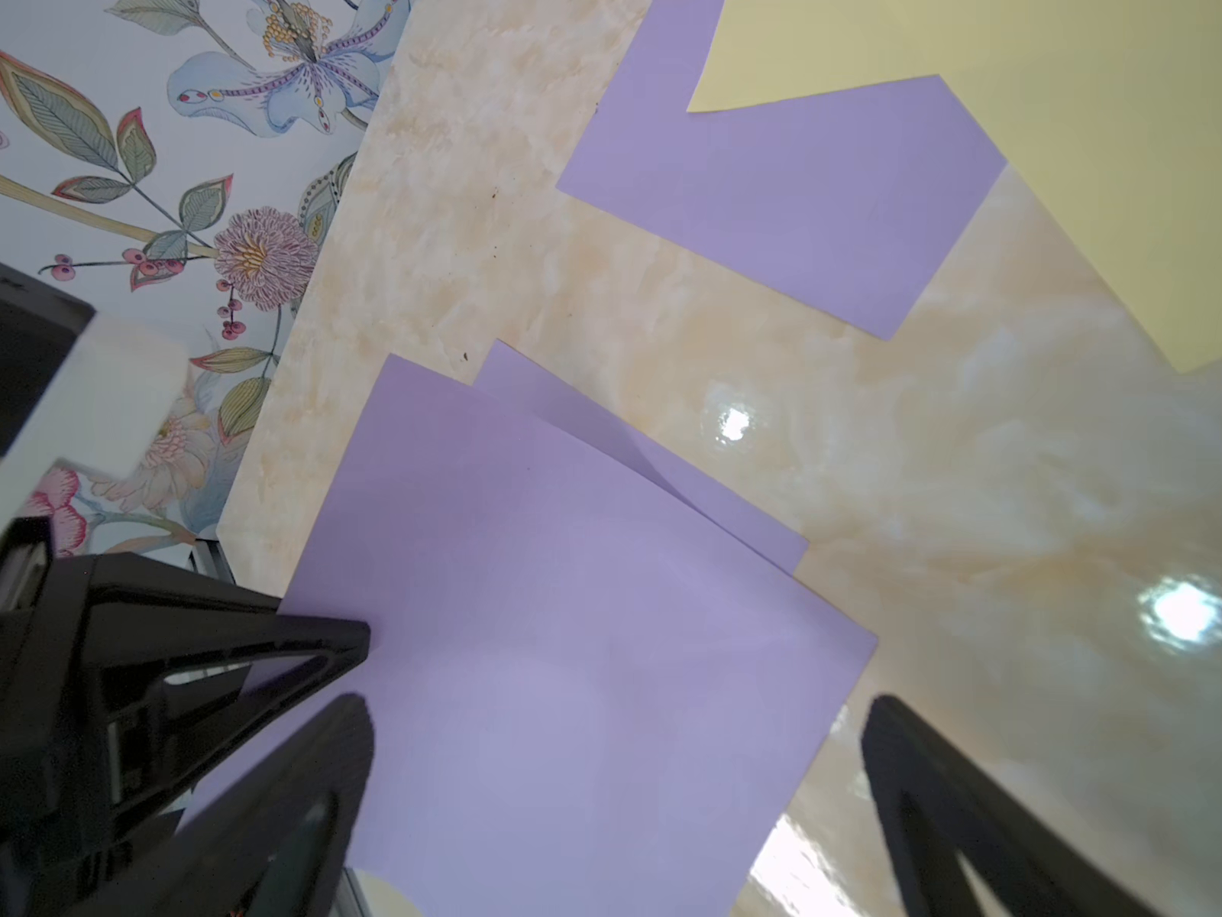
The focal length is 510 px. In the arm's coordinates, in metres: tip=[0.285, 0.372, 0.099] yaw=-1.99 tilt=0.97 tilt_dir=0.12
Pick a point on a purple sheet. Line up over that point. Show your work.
Purple sheet: at (825, 192)
Where the gripper would land: (785, 693)
Error right in the image ≈ 0.031 m
Error up in the image ≈ 0.159 m
Image right, in the arm's axes = (cos(yaw), sin(yaw)) = (cos(-1.99), sin(-1.99)) = (-0.407, -0.913)
Image up, in the arm's axes = (-sin(yaw), cos(yaw)) = (0.913, -0.407)
Move = error right × image right + error up × image up = 0.031 × (-0.407, -0.913) + 0.159 × (0.913, -0.407) = (0.133, -0.093) m
New position = tip + move = (0.285, 0.372) + (0.133, -0.093) = (0.418, 0.279) m
Length of the move = √(0.133² + (-0.093)²) = 0.162 m
Lined up to begin with (within 0.02 m)? 0.162 ≥ 0.02, so no
